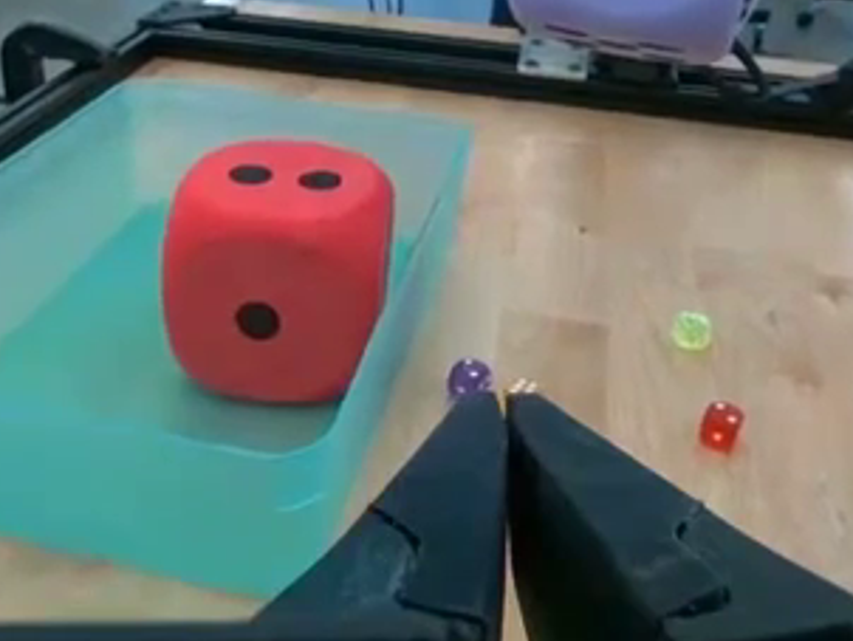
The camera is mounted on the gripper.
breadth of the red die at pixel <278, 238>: 7.8 cm
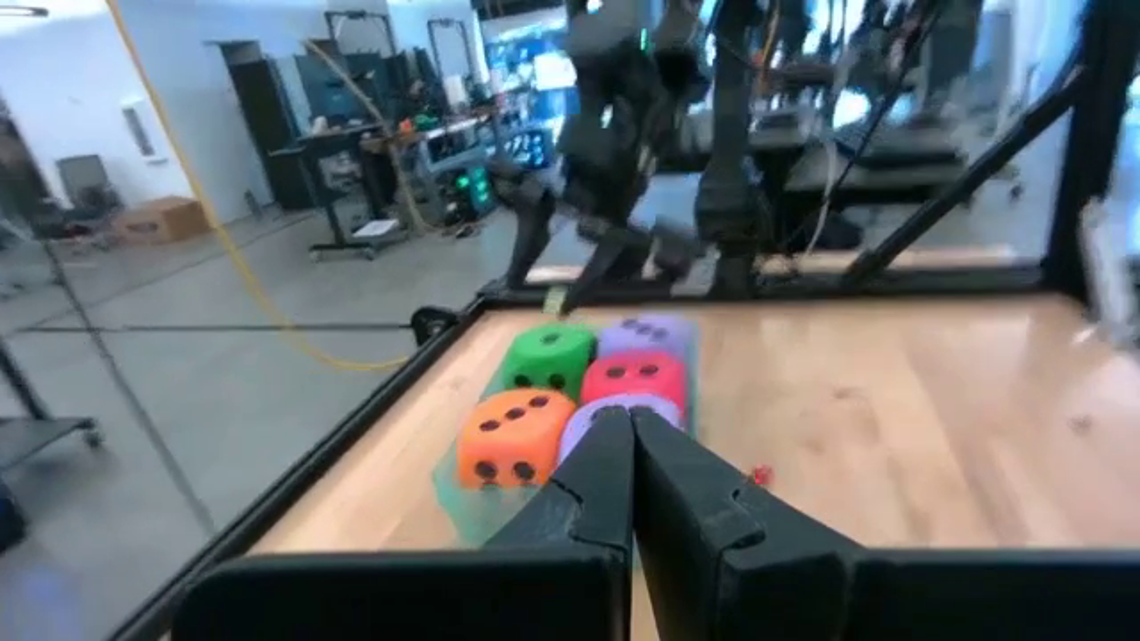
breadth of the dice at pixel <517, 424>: 7.3 cm
